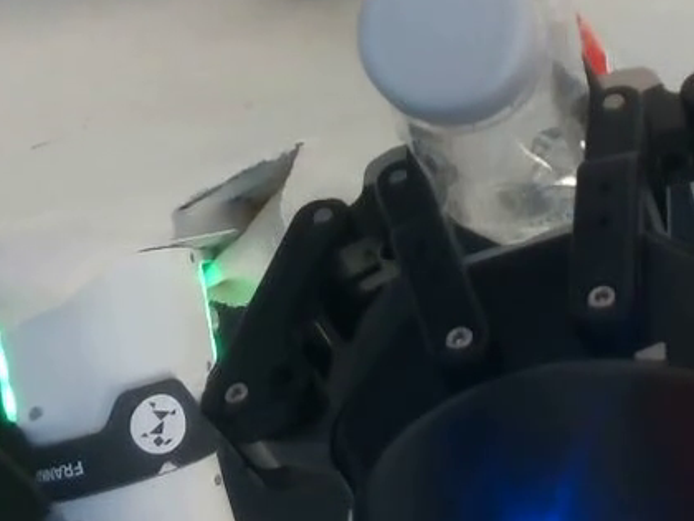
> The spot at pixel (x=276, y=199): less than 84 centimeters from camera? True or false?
True
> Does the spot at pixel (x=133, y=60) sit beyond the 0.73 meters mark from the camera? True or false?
False
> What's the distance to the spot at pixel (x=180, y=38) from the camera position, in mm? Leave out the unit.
310
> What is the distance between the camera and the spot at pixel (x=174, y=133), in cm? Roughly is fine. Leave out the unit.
43
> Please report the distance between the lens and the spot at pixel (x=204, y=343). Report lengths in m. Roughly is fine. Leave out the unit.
0.70
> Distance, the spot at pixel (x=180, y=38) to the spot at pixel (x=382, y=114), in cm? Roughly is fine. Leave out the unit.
20
